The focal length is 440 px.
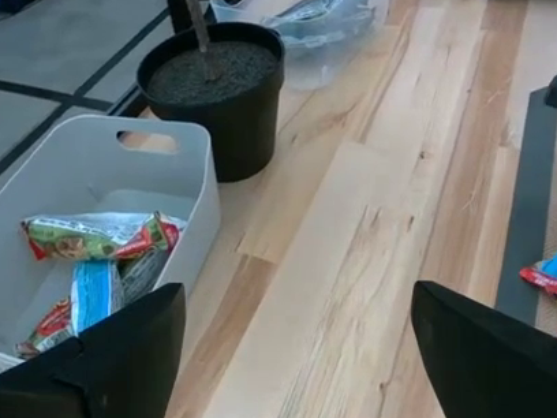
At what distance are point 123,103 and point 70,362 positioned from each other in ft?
1.534

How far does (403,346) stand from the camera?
288 mm

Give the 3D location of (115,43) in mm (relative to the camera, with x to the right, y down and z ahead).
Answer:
(-902, -914, 2435)

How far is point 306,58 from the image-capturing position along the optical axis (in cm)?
50.6

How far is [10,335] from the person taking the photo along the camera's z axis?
0.317m

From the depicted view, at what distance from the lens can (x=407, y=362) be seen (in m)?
0.280

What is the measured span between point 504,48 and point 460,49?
44mm

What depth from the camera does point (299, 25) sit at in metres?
0.489

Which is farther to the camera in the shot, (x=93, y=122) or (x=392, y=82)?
(x=392, y=82)

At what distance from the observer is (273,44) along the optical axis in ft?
1.257

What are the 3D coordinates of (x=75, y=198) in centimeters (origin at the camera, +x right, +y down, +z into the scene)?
(-17.6, -0.9, 37.6)

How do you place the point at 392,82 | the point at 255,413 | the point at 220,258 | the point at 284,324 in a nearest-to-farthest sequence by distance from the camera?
1. the point at 255,413
2. the point at 284,324
3. the point at 220,258
4. the point at 392,82

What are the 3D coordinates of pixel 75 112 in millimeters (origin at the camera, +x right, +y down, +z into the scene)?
(-943, -446, 2030)

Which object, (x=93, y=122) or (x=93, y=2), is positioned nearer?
(x=93, y=122)

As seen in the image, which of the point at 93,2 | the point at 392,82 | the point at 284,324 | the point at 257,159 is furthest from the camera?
the point at 93,2

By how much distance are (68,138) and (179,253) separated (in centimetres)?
15.2

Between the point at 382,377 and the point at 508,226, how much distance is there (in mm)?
156

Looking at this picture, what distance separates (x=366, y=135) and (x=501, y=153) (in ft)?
0.383

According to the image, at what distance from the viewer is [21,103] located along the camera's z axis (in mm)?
2140

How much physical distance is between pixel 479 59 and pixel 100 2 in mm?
2970

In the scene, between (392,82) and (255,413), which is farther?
(392,82)

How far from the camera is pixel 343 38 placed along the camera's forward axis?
50.8 centimetres

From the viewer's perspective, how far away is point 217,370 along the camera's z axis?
0.290 m
